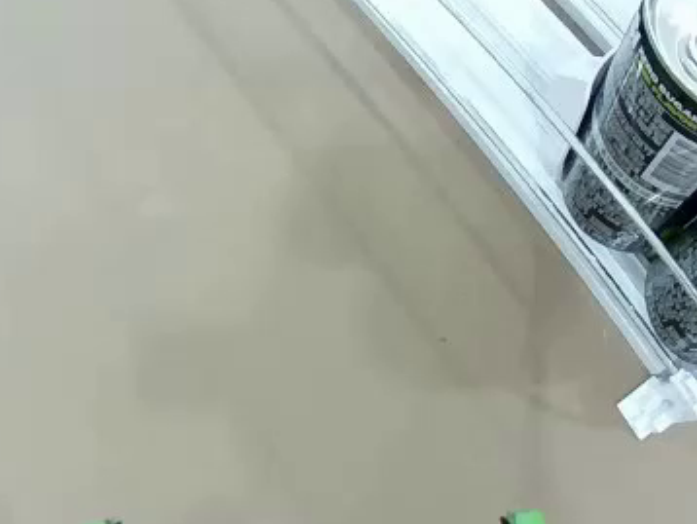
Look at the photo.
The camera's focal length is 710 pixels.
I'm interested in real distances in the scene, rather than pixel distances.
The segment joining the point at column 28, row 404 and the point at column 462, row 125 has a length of 8.4 in.
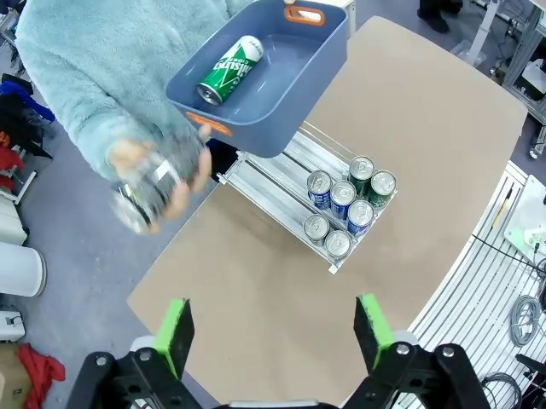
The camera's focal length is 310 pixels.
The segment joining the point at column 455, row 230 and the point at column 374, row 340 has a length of 26.6 in.
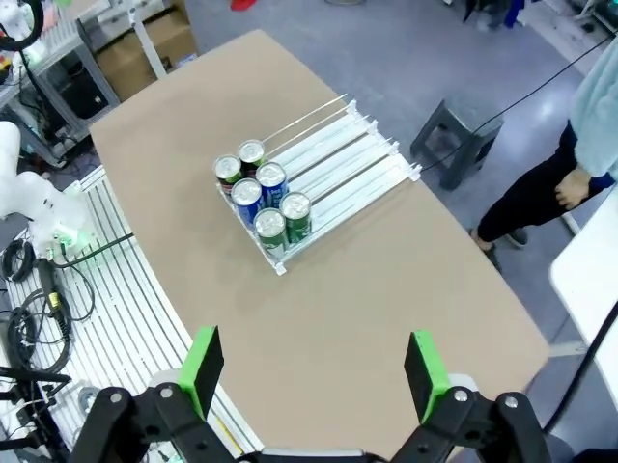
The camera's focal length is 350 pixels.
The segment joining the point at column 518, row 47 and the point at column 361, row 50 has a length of 54.7 in.
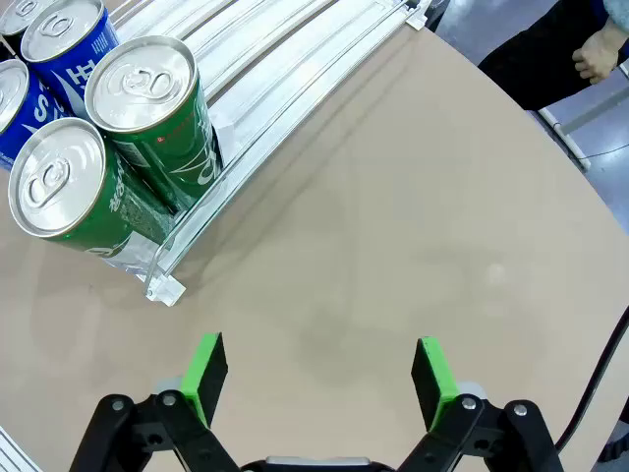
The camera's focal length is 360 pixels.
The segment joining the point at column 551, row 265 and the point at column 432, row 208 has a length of 5.9 in.
